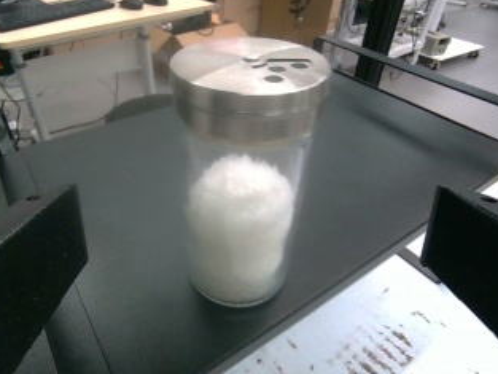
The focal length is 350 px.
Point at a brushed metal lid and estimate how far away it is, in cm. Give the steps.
Position in the image: (249, 81)
Endpoints: (174, 89), (326, 89)
Span in pixels = 326 - 174 = 152 px
True span ≈ 4.2 cm
Distance = focal length * true span / span in pixels = 350 * 4.2 / 152 = 9.7 cm
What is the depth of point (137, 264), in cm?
16.7
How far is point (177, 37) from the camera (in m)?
2.13
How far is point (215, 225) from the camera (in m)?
0.12
